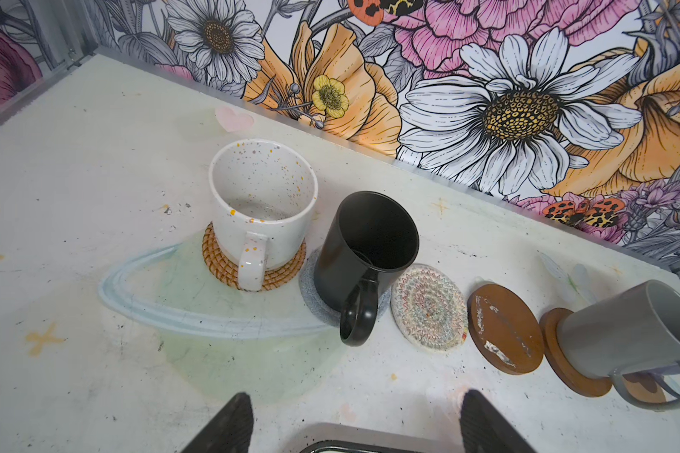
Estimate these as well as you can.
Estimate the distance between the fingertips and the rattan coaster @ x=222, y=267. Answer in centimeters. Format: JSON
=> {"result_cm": 24.1}
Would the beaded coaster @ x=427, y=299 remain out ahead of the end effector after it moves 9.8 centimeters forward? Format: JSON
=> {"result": true}
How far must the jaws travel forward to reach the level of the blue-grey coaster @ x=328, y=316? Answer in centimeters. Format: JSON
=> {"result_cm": 18.0}
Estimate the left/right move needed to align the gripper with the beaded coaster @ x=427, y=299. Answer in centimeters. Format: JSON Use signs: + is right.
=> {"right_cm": 8.8}
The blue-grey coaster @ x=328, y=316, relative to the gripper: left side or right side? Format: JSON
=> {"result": "left"}
